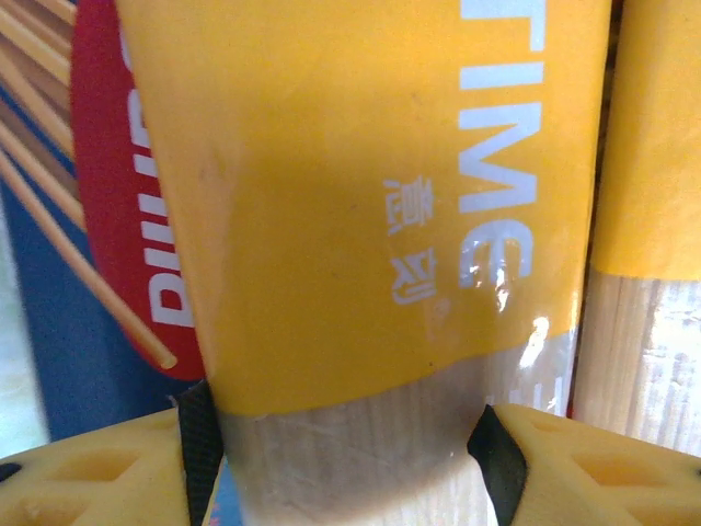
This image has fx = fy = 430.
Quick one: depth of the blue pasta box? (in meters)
0.087
